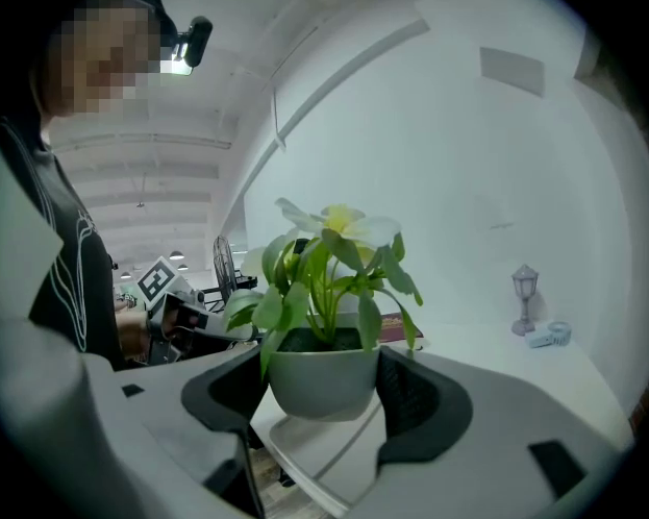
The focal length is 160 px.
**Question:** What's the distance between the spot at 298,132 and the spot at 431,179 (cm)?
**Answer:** 96.6 cm

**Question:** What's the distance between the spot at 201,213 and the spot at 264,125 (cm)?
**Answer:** 424.2 cm

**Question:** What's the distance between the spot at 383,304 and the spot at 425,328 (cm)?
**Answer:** 20.1 cm

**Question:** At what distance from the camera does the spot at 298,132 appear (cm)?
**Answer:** 94.2 cm

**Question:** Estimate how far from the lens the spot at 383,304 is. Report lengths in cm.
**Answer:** 63.7 cm

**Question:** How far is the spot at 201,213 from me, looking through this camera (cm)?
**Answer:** 402.1 cm

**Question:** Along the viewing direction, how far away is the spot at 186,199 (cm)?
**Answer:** 319.7 cm

